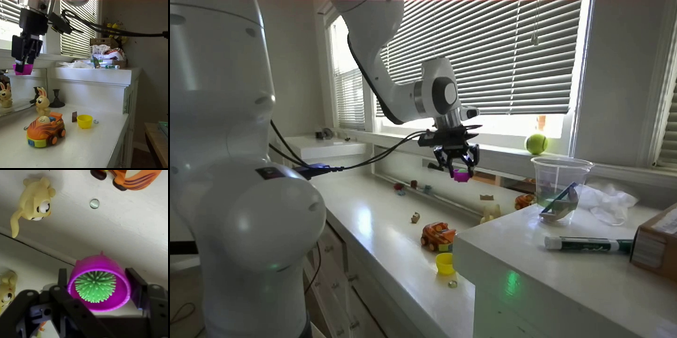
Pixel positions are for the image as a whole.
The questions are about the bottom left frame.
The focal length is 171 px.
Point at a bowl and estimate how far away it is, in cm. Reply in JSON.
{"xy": [98, 263], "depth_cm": 15.3}
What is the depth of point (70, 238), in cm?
39.9
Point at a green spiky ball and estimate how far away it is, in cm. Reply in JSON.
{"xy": [95, 286], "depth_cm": 16.3}
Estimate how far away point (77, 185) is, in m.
0.32
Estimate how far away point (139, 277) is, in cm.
14.1
